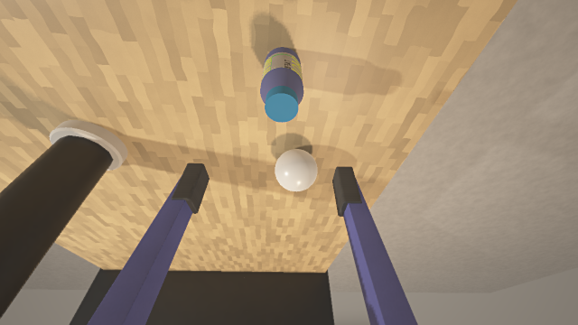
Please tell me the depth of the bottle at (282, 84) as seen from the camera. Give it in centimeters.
about 18.7 cm
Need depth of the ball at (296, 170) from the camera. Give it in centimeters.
about 30.0 cm
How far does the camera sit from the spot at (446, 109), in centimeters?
about 109.2 cm
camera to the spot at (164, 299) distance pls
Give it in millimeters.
about 743 mm
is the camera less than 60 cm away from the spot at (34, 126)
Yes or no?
yes
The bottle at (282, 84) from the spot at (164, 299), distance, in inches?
about 35.1 in
